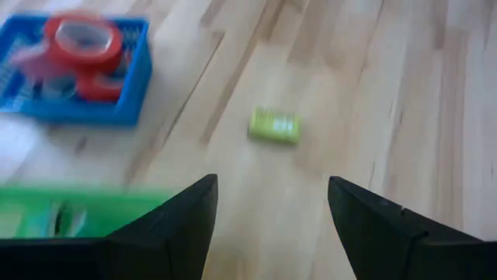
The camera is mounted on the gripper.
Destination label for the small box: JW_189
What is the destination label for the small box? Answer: The destination label for the small box is JW_189.
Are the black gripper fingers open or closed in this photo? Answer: They are open
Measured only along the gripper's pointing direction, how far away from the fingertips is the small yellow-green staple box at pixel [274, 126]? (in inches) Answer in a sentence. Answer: In the gripper's forward direction, the gap from the tips to the small yellow-green staple box at pixel [274, 126] measures 5.6 in.
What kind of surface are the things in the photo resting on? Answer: A light wood-grain surface
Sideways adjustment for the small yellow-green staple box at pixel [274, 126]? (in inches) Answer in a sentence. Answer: For the fingers to line up with the small yellow-green staple box at pixel [274, 126], the hand should shift 0.5 in to the right.
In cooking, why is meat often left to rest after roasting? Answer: Resting helps the meat keep more of its juices when it is cut.
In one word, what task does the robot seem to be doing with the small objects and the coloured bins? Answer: Sorting
